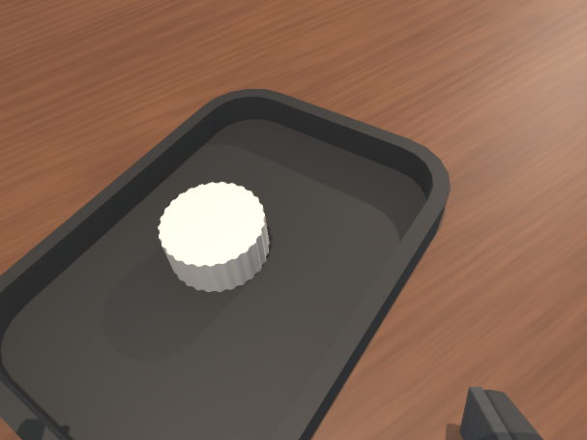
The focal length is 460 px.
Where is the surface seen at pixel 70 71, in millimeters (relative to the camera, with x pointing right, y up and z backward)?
(-111, 74, -223)

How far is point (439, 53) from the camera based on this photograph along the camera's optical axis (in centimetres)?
21.3

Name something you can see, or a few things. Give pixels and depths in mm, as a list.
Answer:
- cap (215,236): 132 mm
- tray (183,347): 126 mm

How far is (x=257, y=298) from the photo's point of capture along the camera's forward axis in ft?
0.442

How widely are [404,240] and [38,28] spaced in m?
0.241

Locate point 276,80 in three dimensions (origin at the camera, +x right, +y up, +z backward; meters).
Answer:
(-0.008, 0.063, -0.207)

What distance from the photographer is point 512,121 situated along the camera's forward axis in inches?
7.14

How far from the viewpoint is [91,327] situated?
5.16 inches

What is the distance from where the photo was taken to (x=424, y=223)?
0.442 ft

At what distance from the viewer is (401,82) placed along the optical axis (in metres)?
0.201

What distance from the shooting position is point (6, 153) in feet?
0.611

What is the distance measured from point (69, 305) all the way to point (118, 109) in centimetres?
9.9

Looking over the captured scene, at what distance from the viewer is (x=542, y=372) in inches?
4.76

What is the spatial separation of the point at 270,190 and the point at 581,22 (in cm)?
17.5

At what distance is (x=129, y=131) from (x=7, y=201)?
0.177 feet
